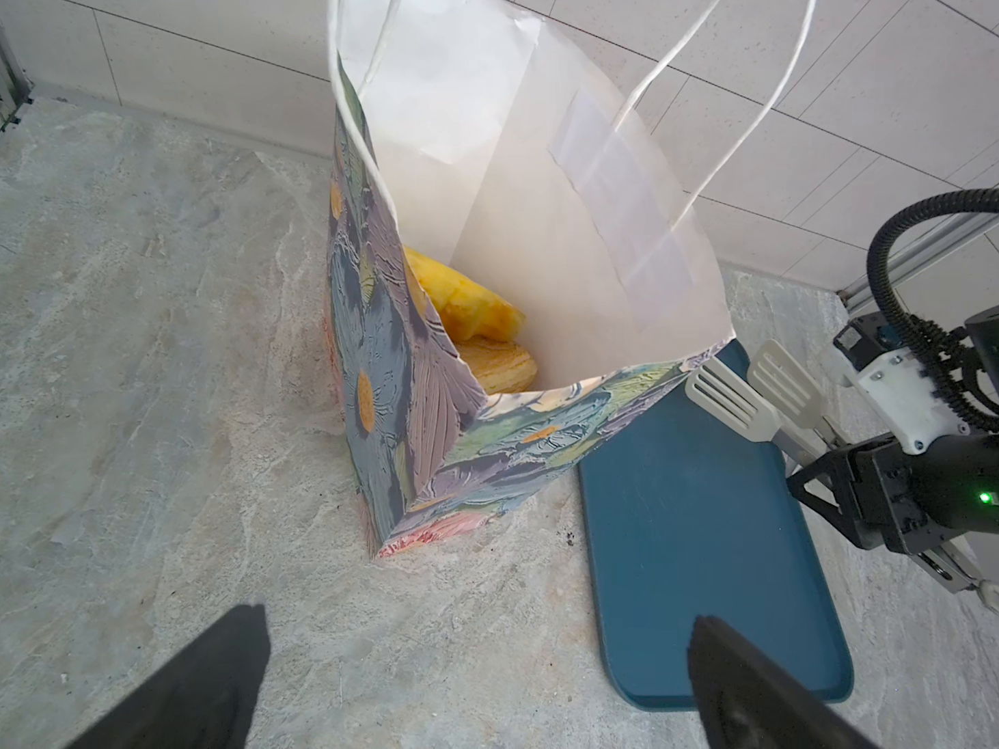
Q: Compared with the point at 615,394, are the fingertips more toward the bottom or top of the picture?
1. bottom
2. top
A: 1
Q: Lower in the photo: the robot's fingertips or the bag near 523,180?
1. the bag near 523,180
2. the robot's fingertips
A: 2
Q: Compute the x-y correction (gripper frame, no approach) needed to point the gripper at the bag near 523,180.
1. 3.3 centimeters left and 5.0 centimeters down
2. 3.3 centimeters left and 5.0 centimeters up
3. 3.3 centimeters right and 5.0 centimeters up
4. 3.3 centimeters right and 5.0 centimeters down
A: 3
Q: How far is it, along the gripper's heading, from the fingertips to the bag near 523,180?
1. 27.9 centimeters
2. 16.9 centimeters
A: 1
